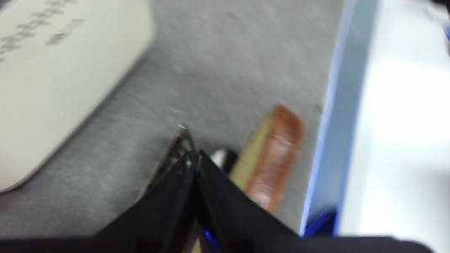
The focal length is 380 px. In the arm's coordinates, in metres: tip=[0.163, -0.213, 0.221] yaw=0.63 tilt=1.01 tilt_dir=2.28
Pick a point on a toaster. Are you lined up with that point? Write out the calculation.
Toaster: at (35, 19)
Spot straight below the gripper: below the picture
Gap right in the picture ≈ -0.119 m
Gap up in the picture ≈ 0.146 m
Picture right, in the arm's axes = (cos(yaw), sin(yaw)) = (cos(0.63), sin(0.63)) = (0.808, 0.589)
Picture up, in the arm's axes = (-sin(yaw), cos(yaw)) = (-0.589, 0.808)
Move = gap right × picture right + gap up × picture up = -0.119 × (0.808, 0.589) + 0.146 × (-0.589, 0.808) = (-0.182, 0.048) m
Goal = tip + move = (0.163, -0.213) + (-0.182, 0.048) = (-0.019, -0.165) m
Distance to move = √((-0.182)² + 0.048²) = 0.188 m
Lined up (within 0.02 m)? 0.188 ≥ 0.02, so no
